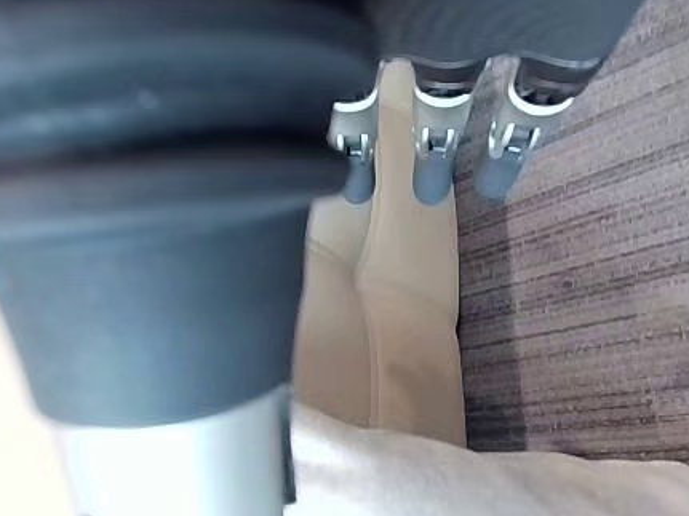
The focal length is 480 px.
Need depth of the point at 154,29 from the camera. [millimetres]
It's roughly 47mm from the lens.

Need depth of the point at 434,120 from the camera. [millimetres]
It's roughly 151mm from the lens.

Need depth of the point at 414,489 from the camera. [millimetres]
It's roughly 159mm from the lens.

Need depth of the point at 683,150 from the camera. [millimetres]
It's roughly 438mm from the lens.

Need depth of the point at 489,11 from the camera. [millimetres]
It's roughly 71mm from the lens.

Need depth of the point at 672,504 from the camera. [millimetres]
It's roughly 183mm from the lens.

